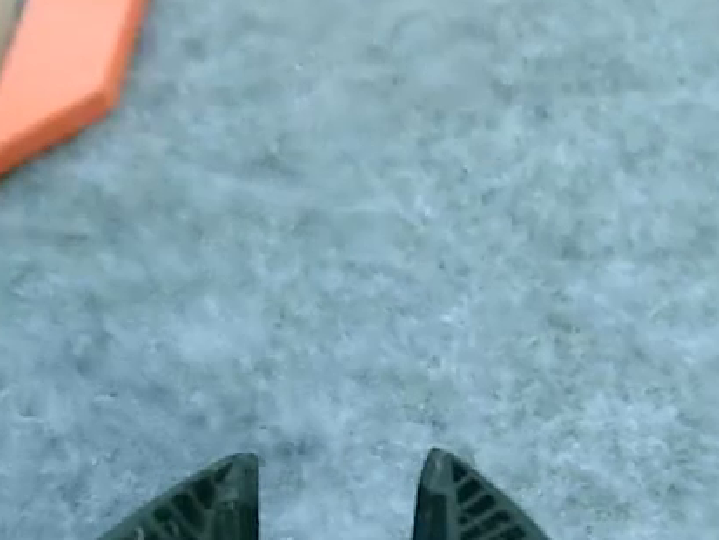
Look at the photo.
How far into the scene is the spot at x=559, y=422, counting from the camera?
About 17 centimeters.

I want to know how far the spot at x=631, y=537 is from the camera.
Approximately 16 centimeters.

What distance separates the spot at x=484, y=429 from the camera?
Around 17 centimeters.

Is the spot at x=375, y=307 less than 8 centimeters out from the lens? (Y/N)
N

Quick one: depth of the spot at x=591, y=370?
I'd say 17 centimeters.

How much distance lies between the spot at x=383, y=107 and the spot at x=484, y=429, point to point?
Straight line: 8 centimeters.

